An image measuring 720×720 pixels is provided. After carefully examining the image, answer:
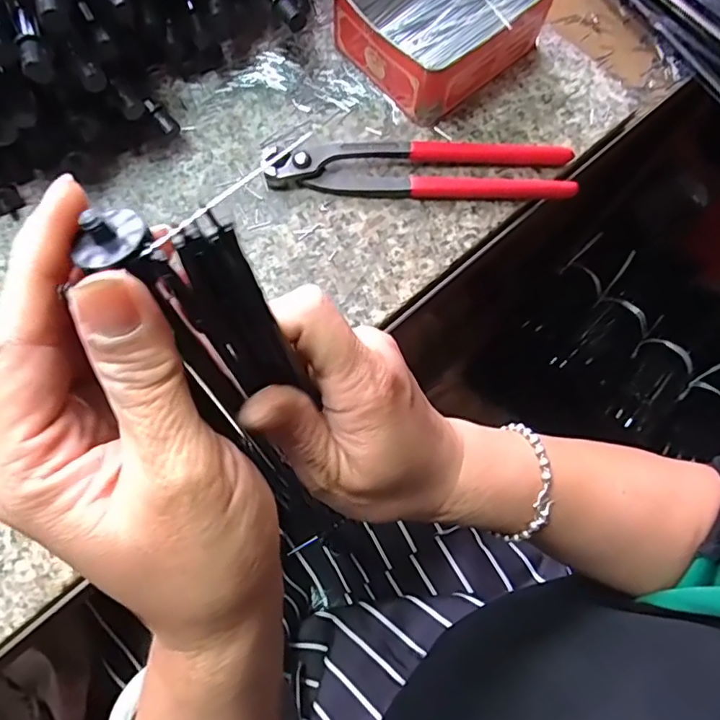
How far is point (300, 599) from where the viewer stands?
0.444 meters

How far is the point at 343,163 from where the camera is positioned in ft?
1.192

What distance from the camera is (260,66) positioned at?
38.1cm

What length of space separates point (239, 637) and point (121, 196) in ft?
0.947

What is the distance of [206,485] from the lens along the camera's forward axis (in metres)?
0.138

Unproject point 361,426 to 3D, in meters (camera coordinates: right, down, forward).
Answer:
(0.000, 0.023, 0.194)

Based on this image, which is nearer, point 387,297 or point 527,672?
point 527,672

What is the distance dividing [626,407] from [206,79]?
0.810 m

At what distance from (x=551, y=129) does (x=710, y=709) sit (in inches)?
13.11

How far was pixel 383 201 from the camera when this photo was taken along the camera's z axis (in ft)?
1.173

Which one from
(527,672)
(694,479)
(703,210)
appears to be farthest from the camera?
(703,210)

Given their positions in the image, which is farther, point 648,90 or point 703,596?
point 648,90

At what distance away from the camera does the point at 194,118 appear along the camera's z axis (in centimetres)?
37.0

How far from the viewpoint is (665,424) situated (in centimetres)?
97.2

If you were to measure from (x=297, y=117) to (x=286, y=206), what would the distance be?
67mm

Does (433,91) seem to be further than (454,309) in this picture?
No

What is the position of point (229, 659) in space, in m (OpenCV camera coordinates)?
(-0.039, 0.089, 0.165)

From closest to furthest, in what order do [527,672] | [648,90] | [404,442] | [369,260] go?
[404,442] → [527,672] → [369,260] → [648,90]

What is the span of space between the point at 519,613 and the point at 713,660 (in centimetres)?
11.6

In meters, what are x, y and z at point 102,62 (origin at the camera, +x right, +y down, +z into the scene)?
(-0.139, -0.161, 0.300)

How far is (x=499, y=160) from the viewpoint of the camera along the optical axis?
0.365 m

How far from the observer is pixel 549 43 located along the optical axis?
39.5cm

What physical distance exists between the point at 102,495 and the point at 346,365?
3.29 inches
